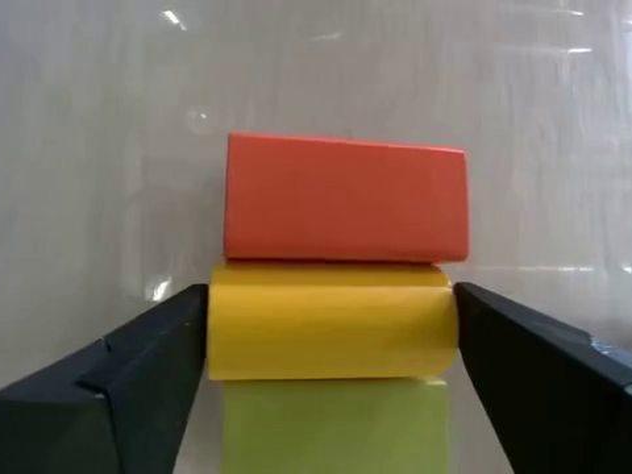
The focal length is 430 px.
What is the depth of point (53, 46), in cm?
12.2
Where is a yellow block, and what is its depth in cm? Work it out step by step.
Position in the image: (329, 340)
Edges: (208, 321), (456, 321)
Size in the image = 456 - 208 = 248 px
Actual size ≈ 5.7 cm
Depth = focal length · actual size / size in the image = 430 · 5.7 / 248 = 9.9 cm
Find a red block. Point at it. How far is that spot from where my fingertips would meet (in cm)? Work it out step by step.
Where the fingertips would meet: pixel (343, 306), depth ≈ 10.9 cm
Red block: pixel (346, 196), depth ≈ 9.9 cm
Forward = object depth - fingertip depth = 9.9 - 10.9 = -1.0 cm
Right of the fingertips ≈ 0.0 cm
Down from the fingertips ≈ -2.7 cm
Straight-line distance = √(forward² + right² + down²) = √((-1.0)² + 0.0² + (-2.7)²) = 2.9 cm
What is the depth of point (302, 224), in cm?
9.7
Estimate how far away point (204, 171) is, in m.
0.125
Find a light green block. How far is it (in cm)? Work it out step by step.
Position in the image: (329, 428)
Edges: (223, 425), (448, 425)
Size in the image = 448 - 223 = 225 px
Actual size ≈ 5.5 cm
Depth = focal length · actual size / size in the image = 430 · 5.5 / 225 = 10.5 cm
